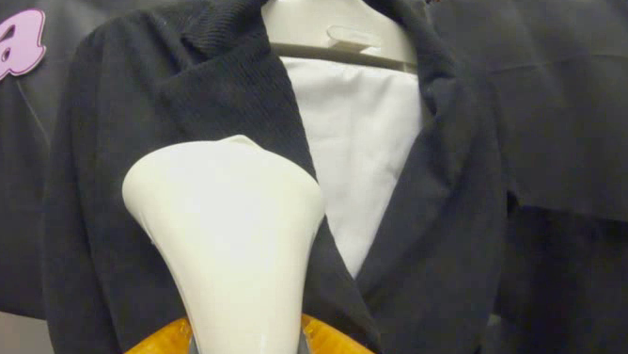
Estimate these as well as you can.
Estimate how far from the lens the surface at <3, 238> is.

It's about 37.4 cm away.

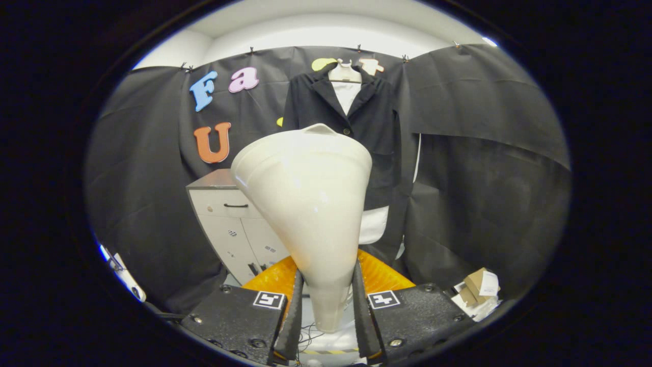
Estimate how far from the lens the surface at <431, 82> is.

It's about 66.2 cm away.

